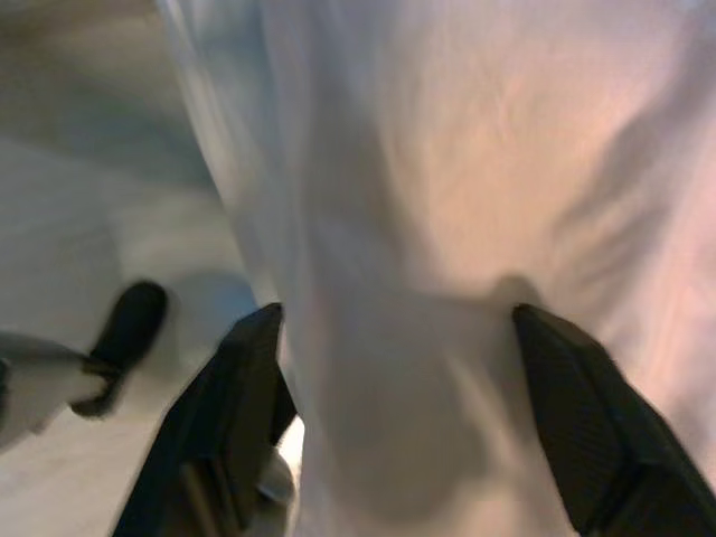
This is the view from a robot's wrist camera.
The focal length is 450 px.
(1) Based on this photo, what's the distance between the spot at pixel (507, 355) and the spot at pixel (162, 437)? (in centimetres)
Solution: About 7.5 centimetres.
(2) distance from camera to the spot at pixel (507, 355)? (in centimetres)
Solution: About 10.5 centimetres.
(3) Quick one: depth of the spot at pixel (688, 340)? (in centimetres)
Solution: About 10.8 centimetres.
(4) Compute the norm of the vector from the spot at pixel (638, 253) to the spot at pixel (497, 445). (in centimetres)
Solution: About 5.7 centimetres.
(5) Tell me the distance from the camera to the spot at pixel (497, 445). (in centimetres)
Solution: About 10.5 centimetres.
(6) Depth of the spot at pixel (686, 152) from the viewer? (in centimetres)
Solution: About 10.2 centimetres.
